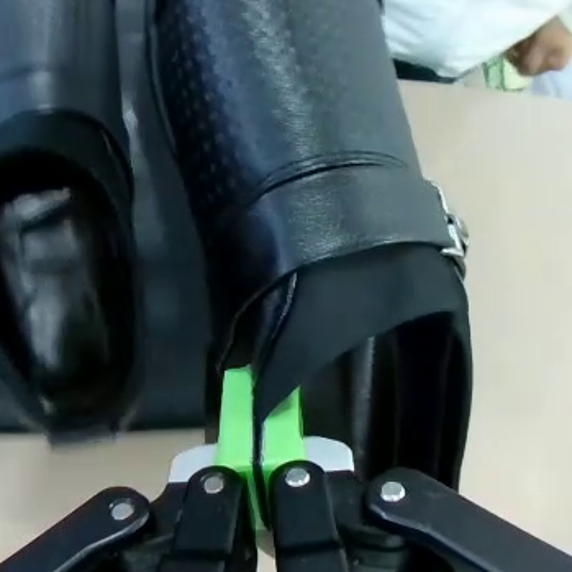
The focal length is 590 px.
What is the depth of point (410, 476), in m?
0.10
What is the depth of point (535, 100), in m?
0.49
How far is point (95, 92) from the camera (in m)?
0.21
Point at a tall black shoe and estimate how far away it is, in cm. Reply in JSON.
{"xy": [325, 228], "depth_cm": 12.3}
